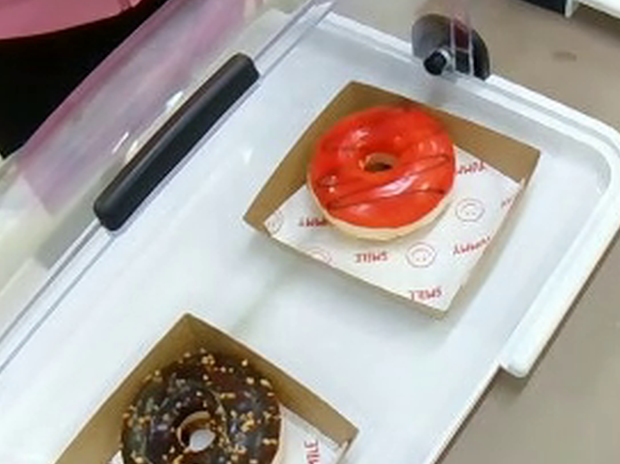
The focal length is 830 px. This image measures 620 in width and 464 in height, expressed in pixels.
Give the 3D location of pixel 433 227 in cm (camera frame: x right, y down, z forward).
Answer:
(7.7, -0.3, 51.3)

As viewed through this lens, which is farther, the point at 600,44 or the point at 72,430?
the point at 600,44

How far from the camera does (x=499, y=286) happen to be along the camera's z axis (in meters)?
0.484

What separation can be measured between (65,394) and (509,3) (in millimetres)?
434

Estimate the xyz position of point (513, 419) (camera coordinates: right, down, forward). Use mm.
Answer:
(114, 104, 444)

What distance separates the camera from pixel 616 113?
1.797ft

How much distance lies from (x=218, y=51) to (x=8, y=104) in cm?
49.8

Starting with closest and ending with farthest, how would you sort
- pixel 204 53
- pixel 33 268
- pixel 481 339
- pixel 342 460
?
pixel 33 268 → pixel 204 53 → pixel 342 460 → pixel 481 339

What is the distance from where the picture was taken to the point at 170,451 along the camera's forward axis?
43.5 centimetres

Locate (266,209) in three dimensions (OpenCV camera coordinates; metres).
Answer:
(-0.028, -0.015, 0.527)

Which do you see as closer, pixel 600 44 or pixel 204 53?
pixel 204 53

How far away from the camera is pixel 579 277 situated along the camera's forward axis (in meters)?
0.456

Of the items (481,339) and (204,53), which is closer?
(204,53)

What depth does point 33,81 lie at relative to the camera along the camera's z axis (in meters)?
0.764

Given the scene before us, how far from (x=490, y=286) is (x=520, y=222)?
0.165ft

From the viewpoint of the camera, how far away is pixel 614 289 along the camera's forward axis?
1.564ft

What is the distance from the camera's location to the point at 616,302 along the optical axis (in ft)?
1.548

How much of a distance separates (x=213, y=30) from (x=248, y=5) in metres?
0.021

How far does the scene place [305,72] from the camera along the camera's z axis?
0.607 m

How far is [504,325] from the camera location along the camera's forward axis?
47.0 centimetres

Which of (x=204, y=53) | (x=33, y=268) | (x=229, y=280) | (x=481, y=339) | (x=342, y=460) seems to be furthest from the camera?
(x=229, y=280)

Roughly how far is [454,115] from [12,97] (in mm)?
465

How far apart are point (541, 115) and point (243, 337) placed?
9.42 inches
